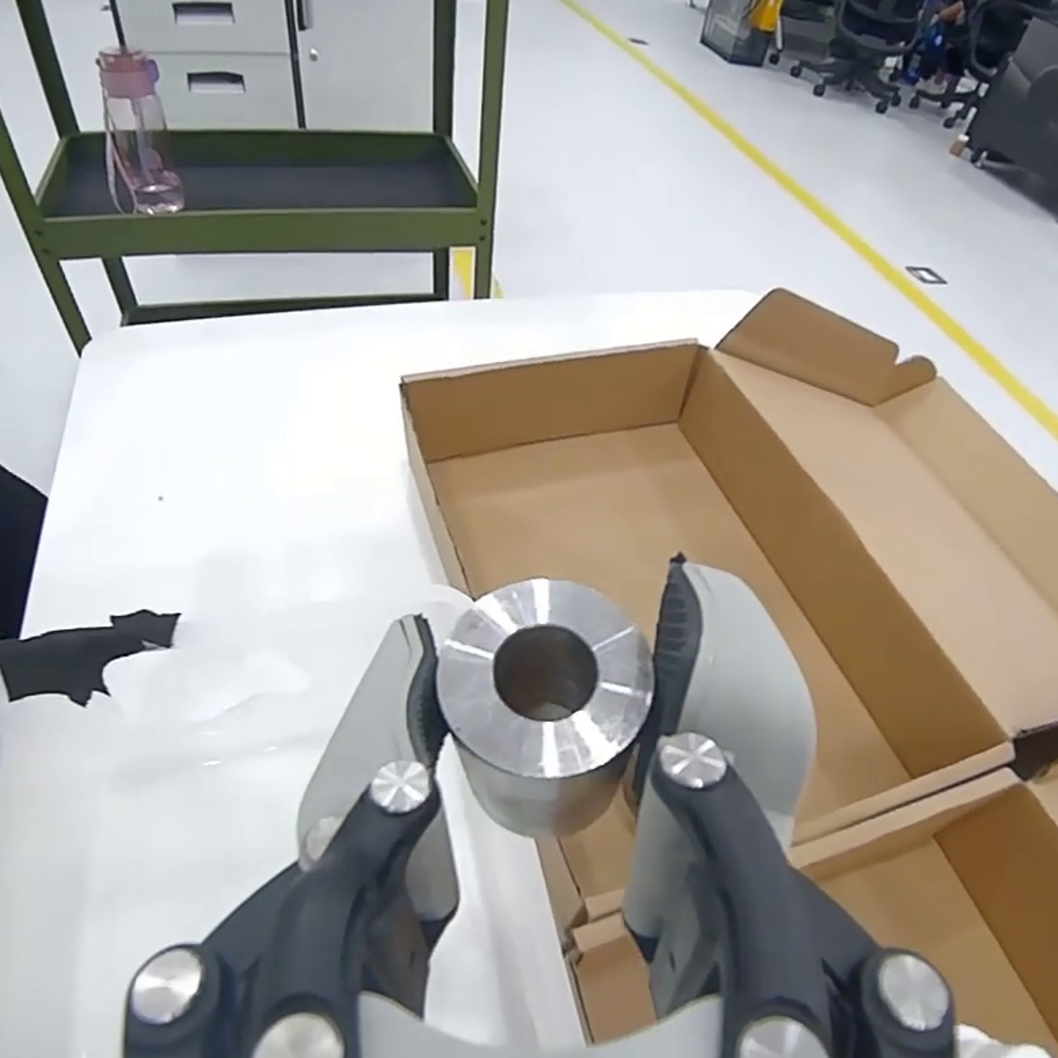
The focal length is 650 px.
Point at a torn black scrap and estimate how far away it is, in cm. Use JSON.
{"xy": [57, 662], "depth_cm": 23.8}
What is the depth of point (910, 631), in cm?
32.8
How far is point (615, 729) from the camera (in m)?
0.108
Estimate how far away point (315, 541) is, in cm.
40.1
